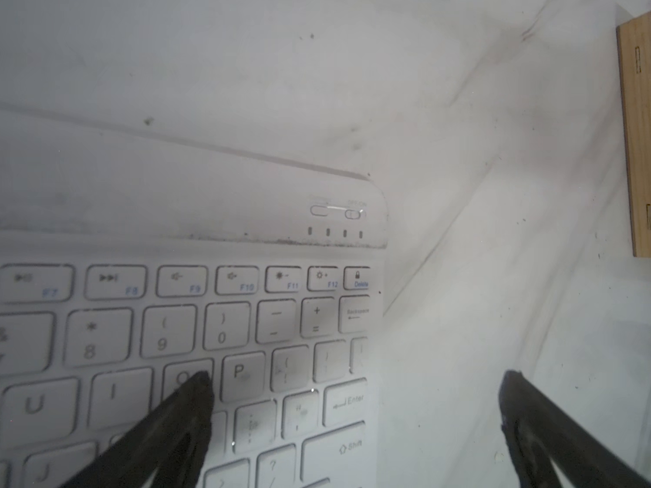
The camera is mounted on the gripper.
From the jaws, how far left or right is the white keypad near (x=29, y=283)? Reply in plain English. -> The lateral move that lines the hand up with the white keypad near (x=29, y=283) is 8.9 cm left.
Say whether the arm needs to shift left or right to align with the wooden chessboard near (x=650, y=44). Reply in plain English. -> To center on the wooden chessboard, the arm must translate right.
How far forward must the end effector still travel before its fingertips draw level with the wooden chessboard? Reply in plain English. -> Measured along the approach axis, the fingertips are short of the wooden chessboard by 28.4 cm.
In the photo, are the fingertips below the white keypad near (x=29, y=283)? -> Yes.
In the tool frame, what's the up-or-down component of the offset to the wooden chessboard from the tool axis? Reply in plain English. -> Relative to where the jaws point in the wrist view, the wooden chessboard is 10.7 cm up.
